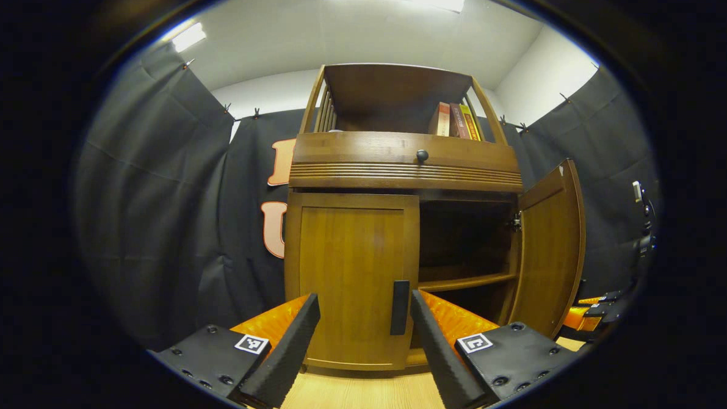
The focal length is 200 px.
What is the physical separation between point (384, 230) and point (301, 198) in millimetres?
195

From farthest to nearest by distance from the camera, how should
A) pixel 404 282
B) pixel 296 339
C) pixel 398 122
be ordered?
1. pixel 398 122
2. pixel 404 282
3. pixel 296 339

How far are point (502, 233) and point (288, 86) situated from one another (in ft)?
6.036

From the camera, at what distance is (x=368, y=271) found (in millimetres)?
375

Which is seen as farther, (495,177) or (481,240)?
(481,240)

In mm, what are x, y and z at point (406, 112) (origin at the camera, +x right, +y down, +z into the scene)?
(213, -524, 859)

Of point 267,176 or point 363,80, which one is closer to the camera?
point 363,80

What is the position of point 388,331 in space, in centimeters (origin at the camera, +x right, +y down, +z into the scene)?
(5.4, 31.2, 33.8)

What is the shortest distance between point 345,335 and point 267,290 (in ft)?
2.523

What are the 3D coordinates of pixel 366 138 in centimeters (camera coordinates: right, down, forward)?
(0.7, -16.9, 41.6)

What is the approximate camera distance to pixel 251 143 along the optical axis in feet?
3.402

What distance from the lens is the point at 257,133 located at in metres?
1.081

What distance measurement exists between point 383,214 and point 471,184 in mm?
213

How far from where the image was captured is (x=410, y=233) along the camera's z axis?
388 mm

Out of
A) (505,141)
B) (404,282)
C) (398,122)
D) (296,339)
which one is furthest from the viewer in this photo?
(398,122)

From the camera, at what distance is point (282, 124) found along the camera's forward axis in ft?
3.538

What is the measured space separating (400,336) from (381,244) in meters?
0.250

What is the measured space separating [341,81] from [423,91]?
1.162 ft

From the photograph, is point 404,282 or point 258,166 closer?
point 404,282

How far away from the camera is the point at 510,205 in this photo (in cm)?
42.3

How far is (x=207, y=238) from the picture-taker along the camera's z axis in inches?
29.86

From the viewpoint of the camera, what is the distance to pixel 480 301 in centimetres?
49.0

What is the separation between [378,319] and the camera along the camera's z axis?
0.346 metres
